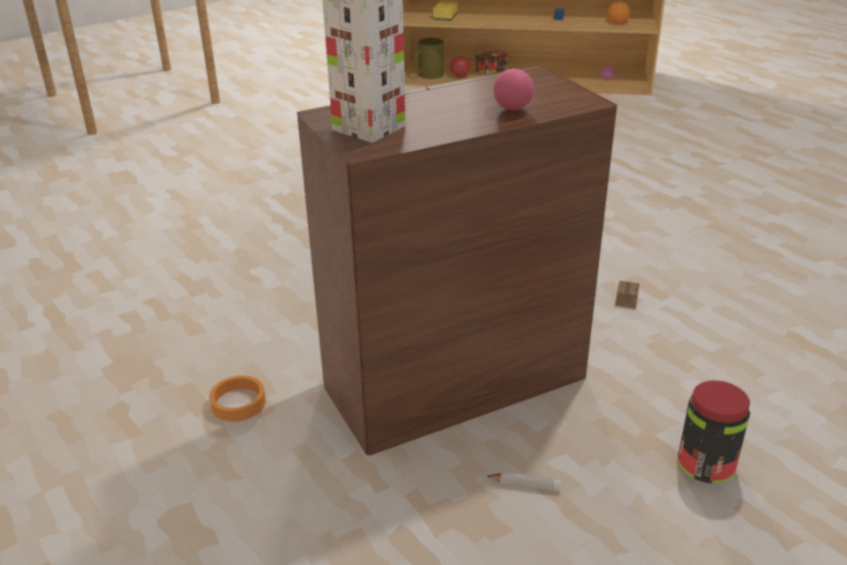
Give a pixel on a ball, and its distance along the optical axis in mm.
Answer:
[513,89], 1183 mm

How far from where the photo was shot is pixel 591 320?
1.433 metres

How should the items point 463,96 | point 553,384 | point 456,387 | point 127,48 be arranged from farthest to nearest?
point 127,48
point 553,384
point 456,387
point 463,96

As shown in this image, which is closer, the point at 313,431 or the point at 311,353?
the point at 313,431

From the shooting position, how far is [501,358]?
1.379 m

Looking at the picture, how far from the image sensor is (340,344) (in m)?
1.324

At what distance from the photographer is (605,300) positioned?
1704 mm

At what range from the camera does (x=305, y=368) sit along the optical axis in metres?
1.536

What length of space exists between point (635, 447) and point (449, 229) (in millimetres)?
474

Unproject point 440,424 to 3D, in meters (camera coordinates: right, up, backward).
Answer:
(0.028, -0.229, -1.389)

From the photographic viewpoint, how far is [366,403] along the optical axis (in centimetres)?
129.1

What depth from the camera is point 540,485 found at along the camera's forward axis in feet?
4.189

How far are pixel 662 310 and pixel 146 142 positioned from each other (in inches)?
58.73

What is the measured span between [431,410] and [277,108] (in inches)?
58.85

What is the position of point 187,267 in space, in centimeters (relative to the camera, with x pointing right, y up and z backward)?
(-50.2, 3.3, -183.1)

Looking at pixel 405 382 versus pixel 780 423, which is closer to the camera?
pixel 405 382

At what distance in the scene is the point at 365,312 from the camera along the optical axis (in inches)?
47.44

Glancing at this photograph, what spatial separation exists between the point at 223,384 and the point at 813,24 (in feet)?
9.070
